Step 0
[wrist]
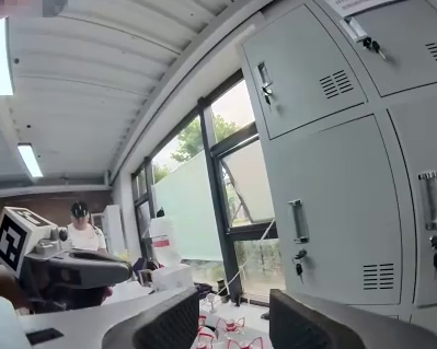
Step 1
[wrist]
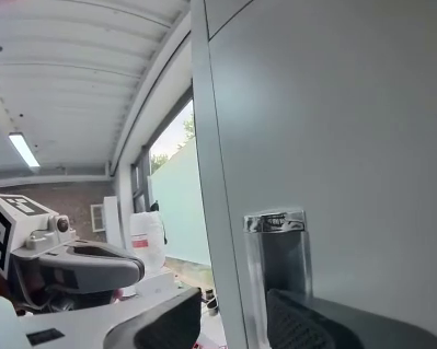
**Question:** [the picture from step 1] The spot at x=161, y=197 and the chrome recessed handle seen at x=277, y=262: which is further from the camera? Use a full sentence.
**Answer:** Given the spot at x=161, y=197 and the chrome recessed handle seen at x=277, y=262, the farther one from the lens is the spot at x=161, y=197.

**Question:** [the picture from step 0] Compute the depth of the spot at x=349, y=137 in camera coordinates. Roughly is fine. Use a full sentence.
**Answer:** From where the picture was taken, the spot at x=349, y=137 is about 31 centimeters away.

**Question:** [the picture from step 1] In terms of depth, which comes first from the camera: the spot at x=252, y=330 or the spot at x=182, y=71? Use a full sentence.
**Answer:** Comparing how far the spot at x=252, y=330 and the spot at x=182, y=71 are from the camera, the nearer is the spot at x=252, y=330.

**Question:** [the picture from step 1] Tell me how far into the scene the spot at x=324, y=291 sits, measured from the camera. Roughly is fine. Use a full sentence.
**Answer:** The camera is separated from the spot at x=324, y=291 by 7 centimeters.

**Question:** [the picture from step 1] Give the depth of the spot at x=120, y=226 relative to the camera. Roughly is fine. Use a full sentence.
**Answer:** In camera coordinates, the spot at x=120, y=226 has a depth of 312 centimeters.

